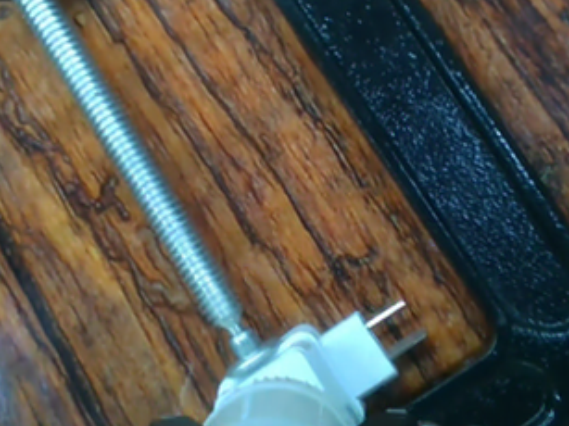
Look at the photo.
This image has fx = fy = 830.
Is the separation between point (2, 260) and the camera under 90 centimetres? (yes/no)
Yes.
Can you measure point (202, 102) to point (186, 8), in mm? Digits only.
39
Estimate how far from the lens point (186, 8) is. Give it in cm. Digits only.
34.1
